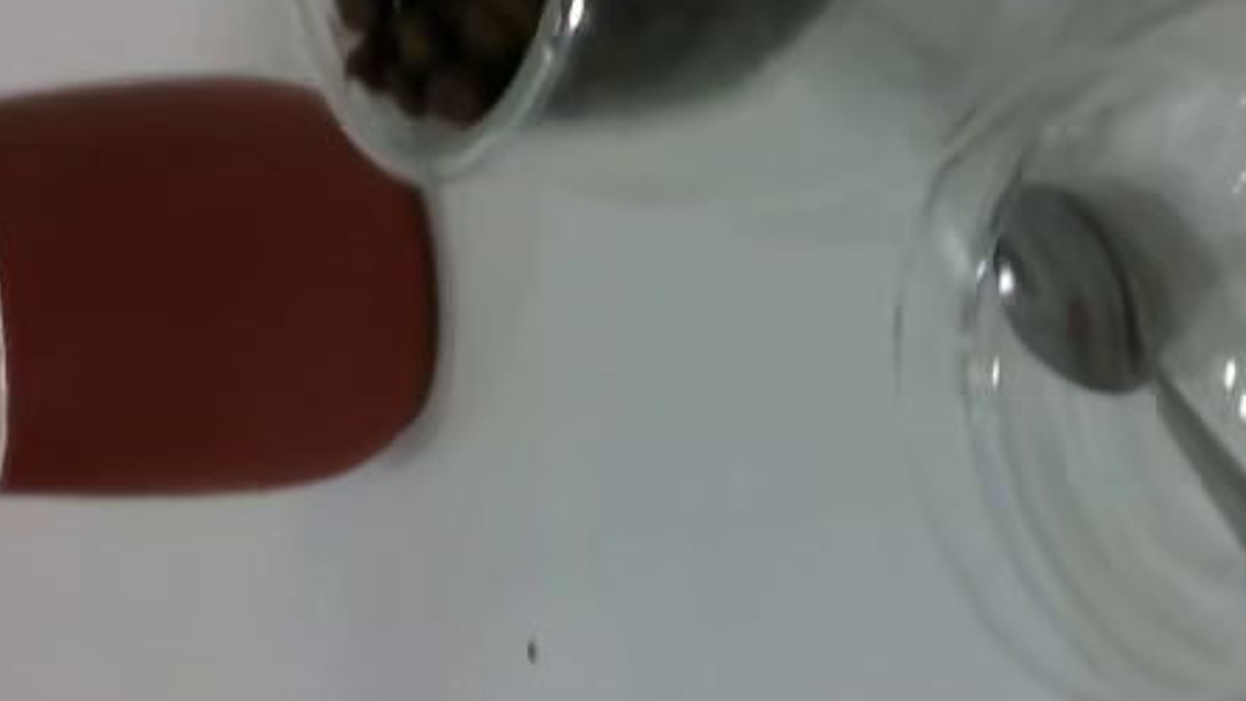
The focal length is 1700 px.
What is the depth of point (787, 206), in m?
0.268
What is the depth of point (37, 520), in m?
0.706
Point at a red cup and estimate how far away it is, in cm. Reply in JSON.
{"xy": [183, 287], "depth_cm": 33.8}
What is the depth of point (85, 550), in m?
0.646
